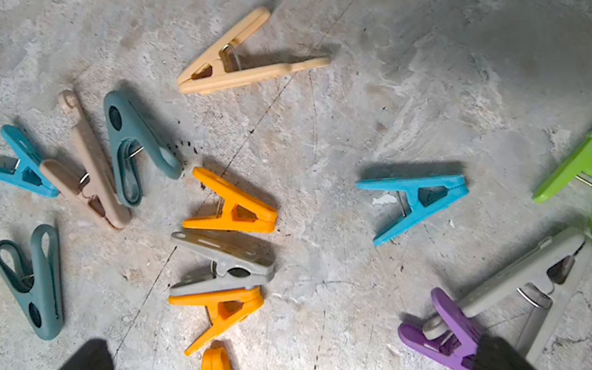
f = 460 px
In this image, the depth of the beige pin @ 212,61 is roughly 9 inches.
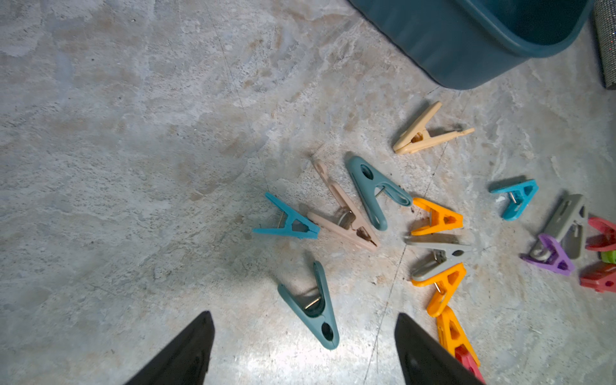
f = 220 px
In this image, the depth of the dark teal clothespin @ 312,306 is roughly 6 inches.
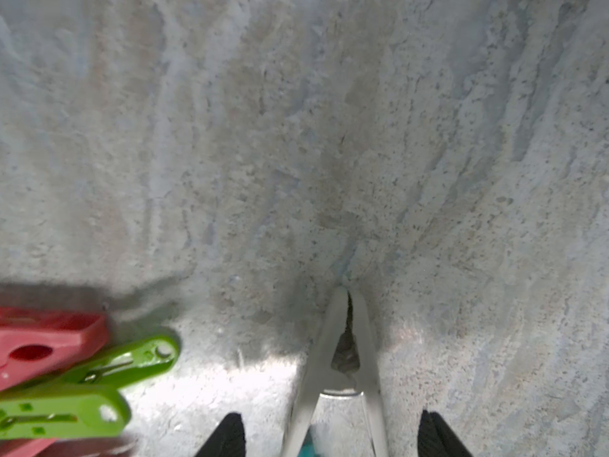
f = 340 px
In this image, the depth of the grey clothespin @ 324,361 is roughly 4 inches.
